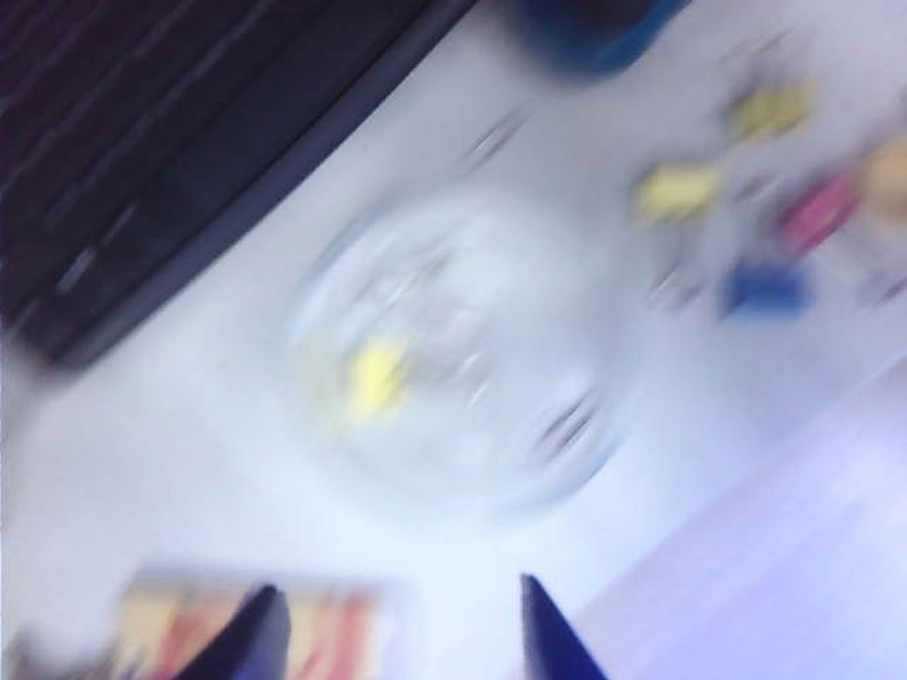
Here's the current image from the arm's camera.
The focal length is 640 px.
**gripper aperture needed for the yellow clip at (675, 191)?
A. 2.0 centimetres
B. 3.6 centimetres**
A. 2.0 centimetres

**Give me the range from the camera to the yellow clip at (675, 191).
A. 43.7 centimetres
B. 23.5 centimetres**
B. 23.5 centimetres

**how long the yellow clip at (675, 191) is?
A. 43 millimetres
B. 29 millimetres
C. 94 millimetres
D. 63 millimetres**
B. 29 millimetres

